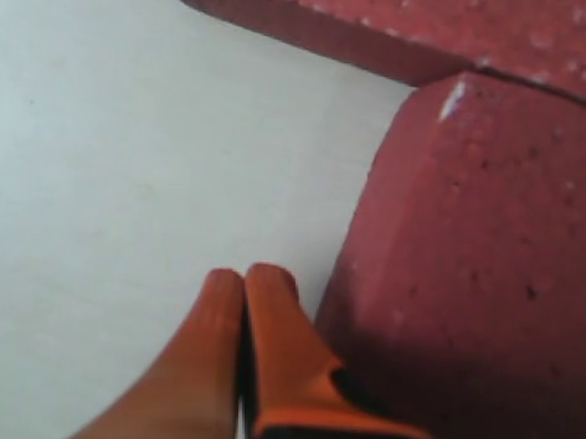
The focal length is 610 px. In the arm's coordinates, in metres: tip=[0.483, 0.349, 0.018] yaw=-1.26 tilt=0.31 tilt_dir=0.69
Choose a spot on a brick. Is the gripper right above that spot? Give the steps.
Brick: at (484, 305)
Spot straight below the gripper: (259, 275)
Gap right in the image ≈ 0.039 m
Gap up in the image ≈ 0.008 m (measured in the arm's xy plane; from this camera angle, the point appears below the landing spot)
Image right, in the arm's axes = (cos(yaw), sin(yaw)) = (cos(-1.26), sin(-1.26)) = (0.306, -0.952)
Image up, in the arm's axes = (-sin(yaw), cos(yaw)) = (0.952, 0.306)
Move = gap right × image right + gap up × image up = 0.039 × (0.306, -0.952) + 0.008 × (0.952, 0.306) = (0.020, -0.035) m
New position = tip + move = (0.483, 0.349) + (0.020, -0.035) = (0.503, 0.314) m
Length of the move = √(0.020² + (-0.035)²) = 0.040 m
Lined up (within 0.02 m)? 0.040 ≥ 0.02, so no
